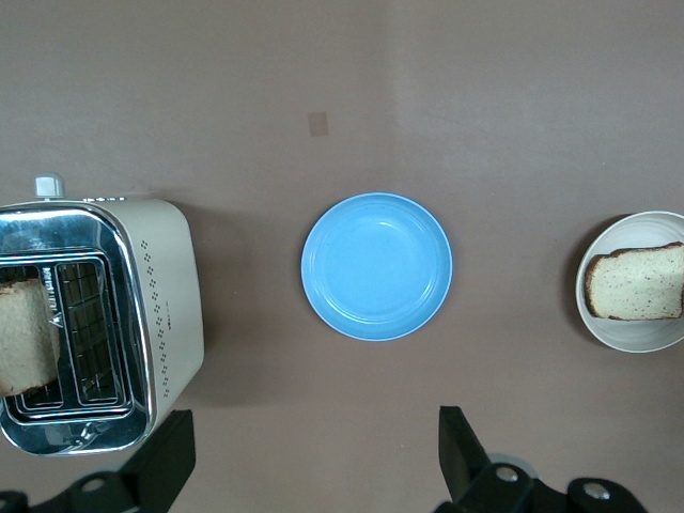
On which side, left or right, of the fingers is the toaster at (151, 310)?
Easy: left.

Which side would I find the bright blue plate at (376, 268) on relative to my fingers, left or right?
Right for the bright blue plate at (376, 268).

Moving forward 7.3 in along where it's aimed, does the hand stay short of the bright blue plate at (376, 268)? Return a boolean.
True

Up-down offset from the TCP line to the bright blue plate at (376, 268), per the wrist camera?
Go 0.7 in up.

